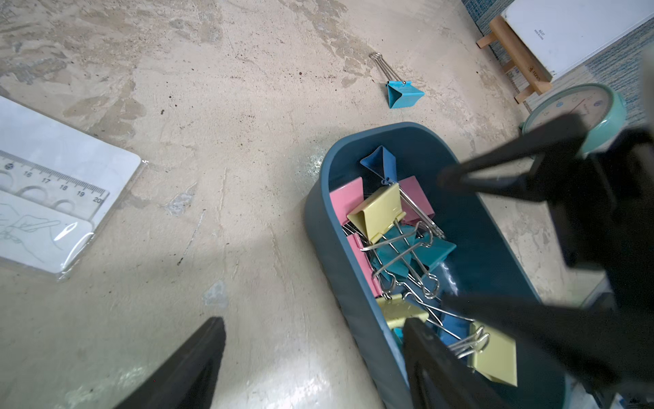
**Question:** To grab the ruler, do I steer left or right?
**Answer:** left

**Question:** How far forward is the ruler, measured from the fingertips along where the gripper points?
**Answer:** ~2.4 inches

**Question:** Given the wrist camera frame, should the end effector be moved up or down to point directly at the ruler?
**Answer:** up

